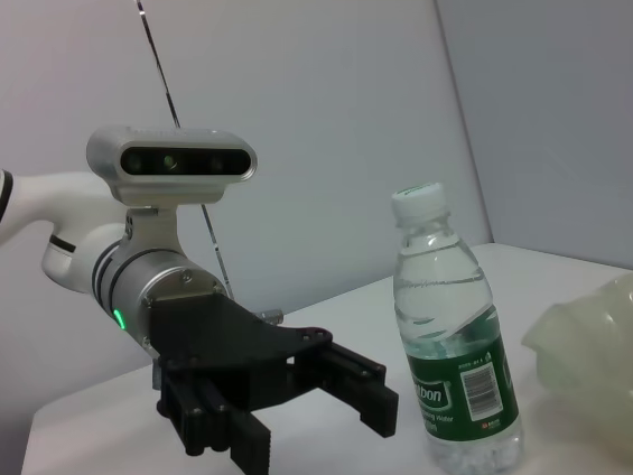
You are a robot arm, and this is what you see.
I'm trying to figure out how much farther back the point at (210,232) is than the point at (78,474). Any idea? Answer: 29 cm.
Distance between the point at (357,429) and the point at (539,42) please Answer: 44 cm.
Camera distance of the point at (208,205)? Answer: 85 cm.
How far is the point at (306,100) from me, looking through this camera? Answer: 85 cm.
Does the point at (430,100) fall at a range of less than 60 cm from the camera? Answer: No.
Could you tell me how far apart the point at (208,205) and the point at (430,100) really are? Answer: 31 cm.
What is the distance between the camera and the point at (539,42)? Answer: 70 cm.
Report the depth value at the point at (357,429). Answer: 51 cm.
